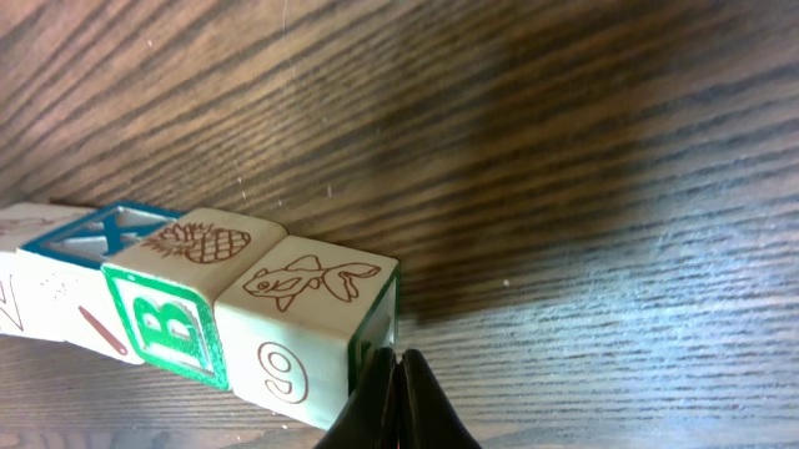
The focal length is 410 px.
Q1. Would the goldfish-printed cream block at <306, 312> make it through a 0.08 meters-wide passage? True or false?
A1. True

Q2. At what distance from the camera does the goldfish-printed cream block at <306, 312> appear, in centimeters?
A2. Around 8.1 centimeters

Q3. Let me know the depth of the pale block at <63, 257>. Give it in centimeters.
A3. Around 10.1 centimeters

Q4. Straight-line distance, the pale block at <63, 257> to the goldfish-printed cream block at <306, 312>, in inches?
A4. Around 2.7 inches

